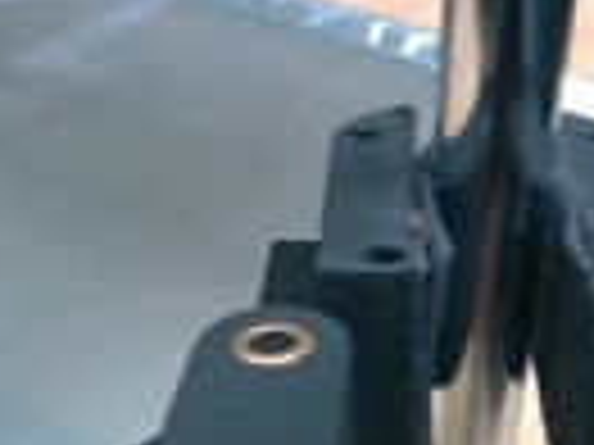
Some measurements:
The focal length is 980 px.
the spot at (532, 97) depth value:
8.4 cm
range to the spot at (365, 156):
10.1 cm
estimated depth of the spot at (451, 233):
9.0 cm
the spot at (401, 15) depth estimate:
42.0 cm
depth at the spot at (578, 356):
8.2 cm
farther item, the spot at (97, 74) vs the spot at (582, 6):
The spot at (582, 6)
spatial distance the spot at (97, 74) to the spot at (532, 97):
30.3 cm
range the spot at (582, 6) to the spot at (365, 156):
36.8 cm
